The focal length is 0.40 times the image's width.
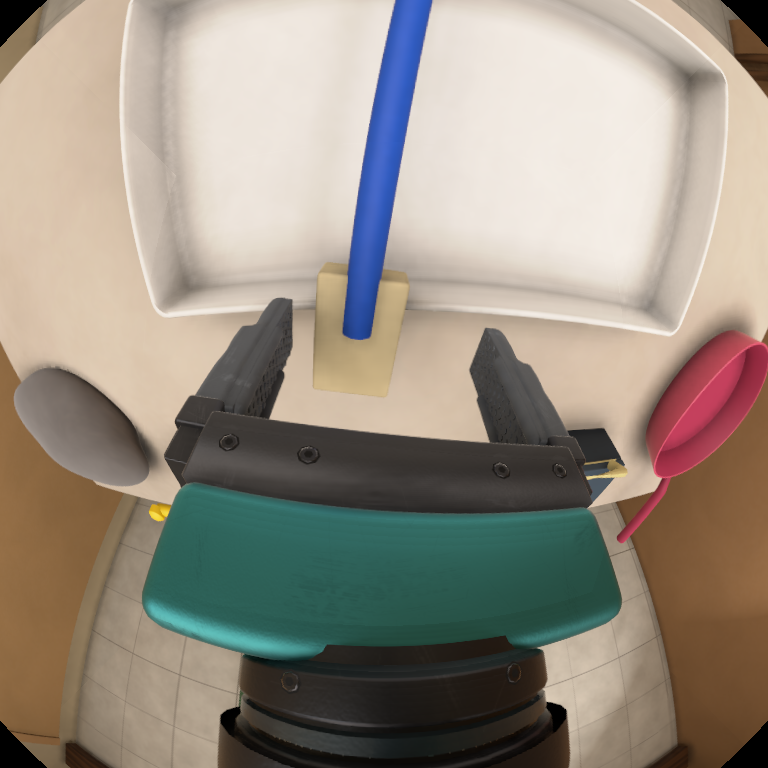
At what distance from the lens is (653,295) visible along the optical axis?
191mm

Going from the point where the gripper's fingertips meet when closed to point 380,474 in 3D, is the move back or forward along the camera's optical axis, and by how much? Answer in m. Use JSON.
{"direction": "back", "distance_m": 0.091}

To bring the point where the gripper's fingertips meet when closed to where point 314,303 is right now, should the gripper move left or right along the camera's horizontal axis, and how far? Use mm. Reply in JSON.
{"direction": "left", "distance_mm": 41}

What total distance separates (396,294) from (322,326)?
40mm

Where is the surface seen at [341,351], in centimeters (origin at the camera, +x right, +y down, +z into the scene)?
(-2.2, -1.7, 16.0)

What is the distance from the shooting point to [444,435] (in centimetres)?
31.0

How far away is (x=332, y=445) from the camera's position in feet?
0.211

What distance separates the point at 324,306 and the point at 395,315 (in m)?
0.035

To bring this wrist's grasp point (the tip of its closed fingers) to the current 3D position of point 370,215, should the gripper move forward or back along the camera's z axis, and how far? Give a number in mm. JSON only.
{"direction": "back", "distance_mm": 38}

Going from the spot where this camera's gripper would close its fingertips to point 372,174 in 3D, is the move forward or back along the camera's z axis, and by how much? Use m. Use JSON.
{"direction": "back", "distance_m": 0.048}

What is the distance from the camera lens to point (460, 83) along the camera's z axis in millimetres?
116

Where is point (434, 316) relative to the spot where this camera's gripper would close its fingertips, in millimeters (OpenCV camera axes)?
(36, -27, 74)

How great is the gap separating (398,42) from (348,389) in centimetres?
17.8

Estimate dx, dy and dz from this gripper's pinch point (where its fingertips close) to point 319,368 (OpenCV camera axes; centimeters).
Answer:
(-3.7, 1.6, 1.4)

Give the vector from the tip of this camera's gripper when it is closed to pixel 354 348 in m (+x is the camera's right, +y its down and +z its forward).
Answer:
(-0.017, 0.006, 0.007)

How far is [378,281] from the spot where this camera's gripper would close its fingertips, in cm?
2.8

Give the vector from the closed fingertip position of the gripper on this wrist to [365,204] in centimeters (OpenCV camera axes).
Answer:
(-0.9, -4.9, -4.0)

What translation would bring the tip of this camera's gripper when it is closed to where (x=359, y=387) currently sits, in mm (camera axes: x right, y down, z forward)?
(-16, 26, 23)

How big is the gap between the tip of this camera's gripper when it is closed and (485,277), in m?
0.098

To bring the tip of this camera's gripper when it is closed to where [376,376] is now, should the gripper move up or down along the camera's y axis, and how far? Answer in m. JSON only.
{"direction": "down", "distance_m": 0.020}
